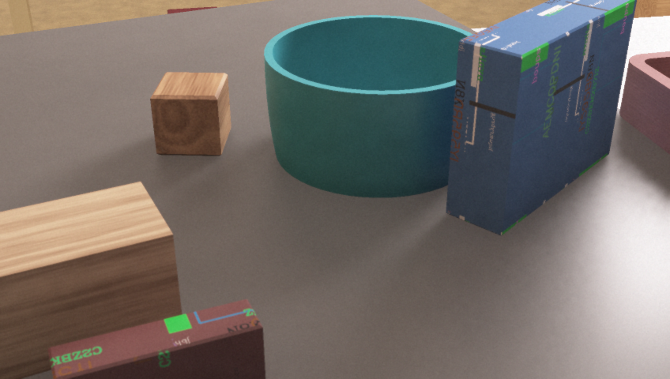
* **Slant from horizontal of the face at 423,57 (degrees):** 88
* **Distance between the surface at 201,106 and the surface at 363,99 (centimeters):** 8.7
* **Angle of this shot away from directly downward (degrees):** 61
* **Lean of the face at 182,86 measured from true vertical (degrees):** 90
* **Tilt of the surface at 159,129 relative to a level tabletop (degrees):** 90
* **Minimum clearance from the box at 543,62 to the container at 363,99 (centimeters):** 1.0
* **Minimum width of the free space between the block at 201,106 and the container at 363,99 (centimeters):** 2.2
